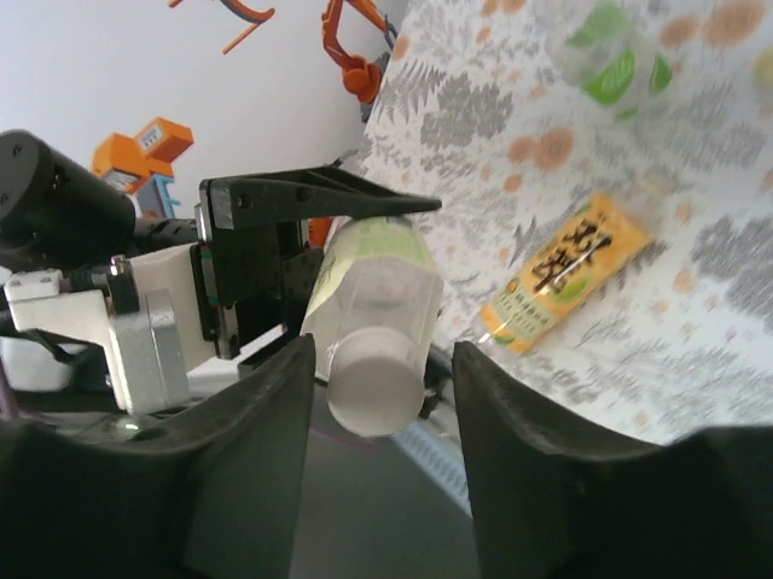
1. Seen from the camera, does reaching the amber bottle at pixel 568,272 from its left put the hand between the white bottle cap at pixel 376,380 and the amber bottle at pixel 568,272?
Yes
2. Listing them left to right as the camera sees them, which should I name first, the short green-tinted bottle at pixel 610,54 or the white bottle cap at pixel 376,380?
The white bottle cap
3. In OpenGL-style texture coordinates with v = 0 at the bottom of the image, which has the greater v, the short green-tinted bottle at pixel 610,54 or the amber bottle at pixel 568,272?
The short green-tinted bottle
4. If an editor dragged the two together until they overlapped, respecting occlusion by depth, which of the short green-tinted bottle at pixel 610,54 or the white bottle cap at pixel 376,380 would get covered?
The short green-tinted bottle
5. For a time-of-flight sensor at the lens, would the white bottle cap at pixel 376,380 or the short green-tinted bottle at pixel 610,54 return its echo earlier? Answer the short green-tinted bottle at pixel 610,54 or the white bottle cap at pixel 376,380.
The white bottle cap
